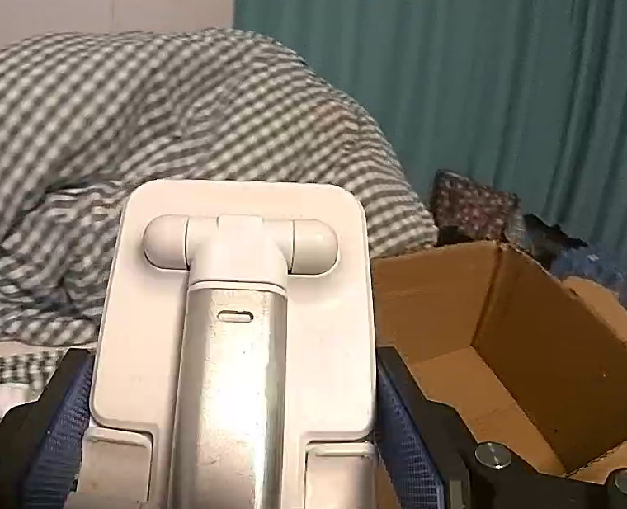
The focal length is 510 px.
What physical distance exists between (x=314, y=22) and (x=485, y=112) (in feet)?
2.991

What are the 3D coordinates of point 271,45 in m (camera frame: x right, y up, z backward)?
(-0.055, 0.310, -0.712)

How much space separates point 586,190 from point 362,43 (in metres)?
1.326

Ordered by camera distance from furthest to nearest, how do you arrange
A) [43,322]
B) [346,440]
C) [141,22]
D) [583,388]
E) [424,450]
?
1. [141,22]
2. [43,322]
3. [583,388]
4. [346,440]
5. [424,450]

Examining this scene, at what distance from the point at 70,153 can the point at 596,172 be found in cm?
226.9

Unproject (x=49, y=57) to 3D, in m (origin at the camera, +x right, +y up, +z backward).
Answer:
(-0.287, 0.219, -0.478)

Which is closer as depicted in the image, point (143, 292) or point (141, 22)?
point (143, 292)

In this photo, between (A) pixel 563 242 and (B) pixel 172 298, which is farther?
(A) pixel 563 242

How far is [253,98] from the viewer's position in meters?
0.625

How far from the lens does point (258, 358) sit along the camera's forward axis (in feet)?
0.325

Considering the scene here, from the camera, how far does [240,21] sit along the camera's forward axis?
1.373 metres

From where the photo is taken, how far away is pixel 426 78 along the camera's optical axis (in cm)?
179.2

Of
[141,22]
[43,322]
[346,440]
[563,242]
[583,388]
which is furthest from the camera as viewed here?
[563,242]

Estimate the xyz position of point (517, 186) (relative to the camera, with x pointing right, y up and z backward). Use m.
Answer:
(0.978, 0.308, -2.269)

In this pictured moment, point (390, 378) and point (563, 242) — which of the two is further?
point (563, 242)

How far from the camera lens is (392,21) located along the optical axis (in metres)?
1.605

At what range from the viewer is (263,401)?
0.315ft

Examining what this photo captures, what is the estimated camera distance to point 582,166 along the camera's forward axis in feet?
7.035

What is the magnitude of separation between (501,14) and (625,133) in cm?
76.8

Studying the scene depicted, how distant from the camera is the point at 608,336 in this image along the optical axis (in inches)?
15.99

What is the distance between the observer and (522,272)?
51.0 centimetres

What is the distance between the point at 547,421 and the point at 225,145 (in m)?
0.479

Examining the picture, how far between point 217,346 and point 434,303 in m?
0.470
